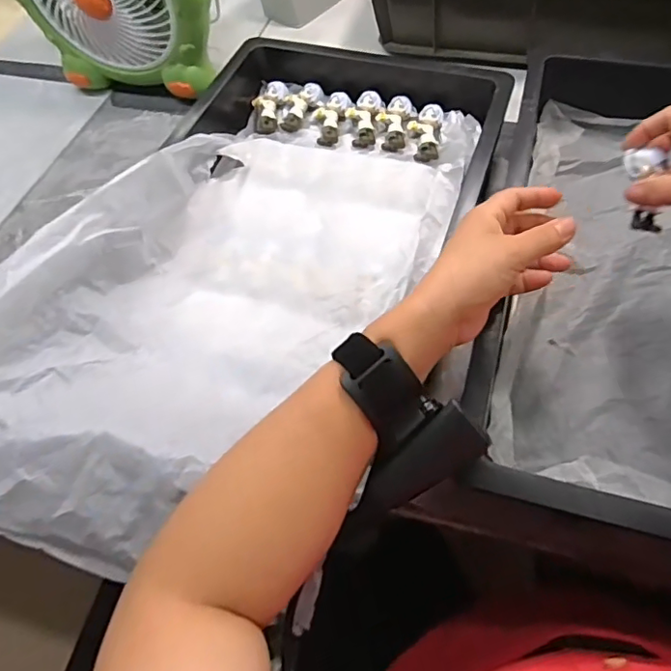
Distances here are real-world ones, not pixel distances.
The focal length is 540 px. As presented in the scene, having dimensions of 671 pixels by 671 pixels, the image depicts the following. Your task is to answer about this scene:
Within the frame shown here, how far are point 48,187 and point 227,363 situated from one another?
337 mm

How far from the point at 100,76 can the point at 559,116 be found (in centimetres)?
55.4

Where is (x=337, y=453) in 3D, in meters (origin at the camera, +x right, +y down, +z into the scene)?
(0.003, 0.056, 0.297)

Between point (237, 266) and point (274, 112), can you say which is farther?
point (274, 112)

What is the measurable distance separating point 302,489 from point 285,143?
0.389 metres

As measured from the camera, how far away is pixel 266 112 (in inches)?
22.19

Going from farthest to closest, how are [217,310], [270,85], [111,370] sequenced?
[270,85] → [217,310] → [111,370]

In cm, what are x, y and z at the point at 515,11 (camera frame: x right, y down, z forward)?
(20.3, -36.7, 53.0)

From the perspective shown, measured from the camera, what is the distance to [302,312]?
459 millimetres

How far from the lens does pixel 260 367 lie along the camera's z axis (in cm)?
43.9

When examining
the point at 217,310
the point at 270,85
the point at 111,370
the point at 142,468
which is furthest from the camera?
the point at 270,85

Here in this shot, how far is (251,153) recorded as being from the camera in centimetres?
55.3

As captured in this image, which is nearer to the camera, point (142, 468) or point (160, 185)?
point (142, 468)

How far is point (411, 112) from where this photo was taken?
1.723 ft

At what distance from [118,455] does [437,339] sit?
209mm

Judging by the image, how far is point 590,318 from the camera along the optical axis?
0.446 meters

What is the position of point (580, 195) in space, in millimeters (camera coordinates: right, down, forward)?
(245, -139, 495)

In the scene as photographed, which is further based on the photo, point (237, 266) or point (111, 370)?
point (237, 266)

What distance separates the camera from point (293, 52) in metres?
0.550

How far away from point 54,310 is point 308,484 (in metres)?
0.254

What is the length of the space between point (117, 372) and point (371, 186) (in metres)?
0.266

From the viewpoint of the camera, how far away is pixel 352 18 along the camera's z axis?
2.188 ft

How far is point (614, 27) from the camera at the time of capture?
1.658 ft
